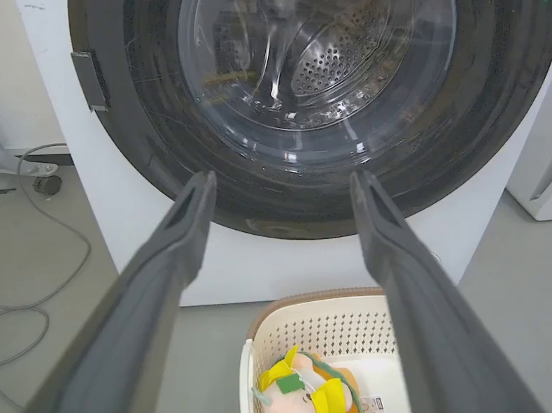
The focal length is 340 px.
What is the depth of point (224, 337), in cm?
59.1
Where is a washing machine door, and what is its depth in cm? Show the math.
Position in the image: (497, 57)
Edges: (97, 78), (543, 78)
Apparent span = 543 - 97 = 446 px
Actual span: about 46.9 cm
Depth = focal length * actual span / apparent span = 340 * 46.9 / 446 = 35.8 cm
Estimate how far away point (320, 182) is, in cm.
46.7
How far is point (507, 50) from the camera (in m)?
0.351
